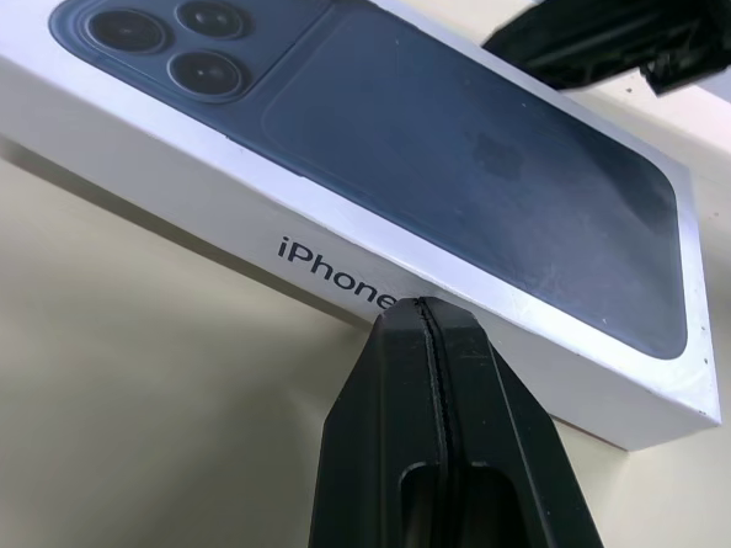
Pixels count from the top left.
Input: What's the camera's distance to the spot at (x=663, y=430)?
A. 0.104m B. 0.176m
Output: A. 0.104m
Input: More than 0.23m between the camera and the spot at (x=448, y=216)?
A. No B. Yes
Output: A. No
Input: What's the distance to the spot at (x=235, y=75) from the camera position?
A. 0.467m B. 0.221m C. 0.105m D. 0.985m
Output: C. 0.105m
